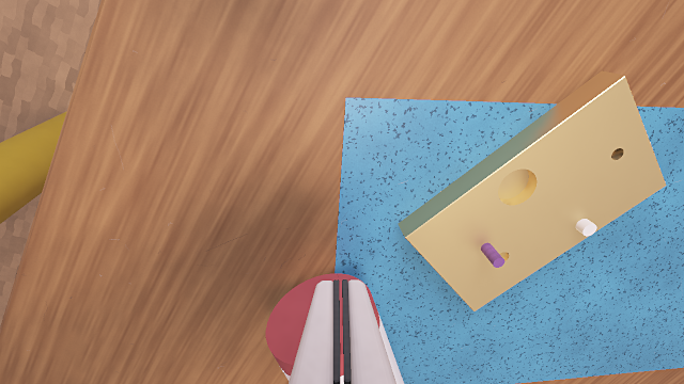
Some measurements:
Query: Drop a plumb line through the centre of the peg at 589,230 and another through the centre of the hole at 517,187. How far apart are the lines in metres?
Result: 0.061
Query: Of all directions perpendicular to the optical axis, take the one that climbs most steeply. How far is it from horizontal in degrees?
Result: 28
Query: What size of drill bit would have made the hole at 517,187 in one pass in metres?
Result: 0.024
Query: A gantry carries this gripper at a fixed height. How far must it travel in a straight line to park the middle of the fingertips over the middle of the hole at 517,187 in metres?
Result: 0.118
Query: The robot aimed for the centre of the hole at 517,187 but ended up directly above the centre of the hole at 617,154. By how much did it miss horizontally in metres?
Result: 0.063
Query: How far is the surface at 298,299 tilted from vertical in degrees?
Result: 0
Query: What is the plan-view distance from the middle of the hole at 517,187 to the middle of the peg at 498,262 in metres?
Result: 0.044
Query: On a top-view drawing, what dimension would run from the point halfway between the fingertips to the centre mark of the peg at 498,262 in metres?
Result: 0.117
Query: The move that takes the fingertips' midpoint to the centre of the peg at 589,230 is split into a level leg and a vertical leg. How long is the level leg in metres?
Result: 0.175
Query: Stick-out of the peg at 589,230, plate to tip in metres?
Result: 0.007
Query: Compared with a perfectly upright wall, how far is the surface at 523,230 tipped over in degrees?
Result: 90
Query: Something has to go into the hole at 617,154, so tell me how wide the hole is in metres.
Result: 0.008
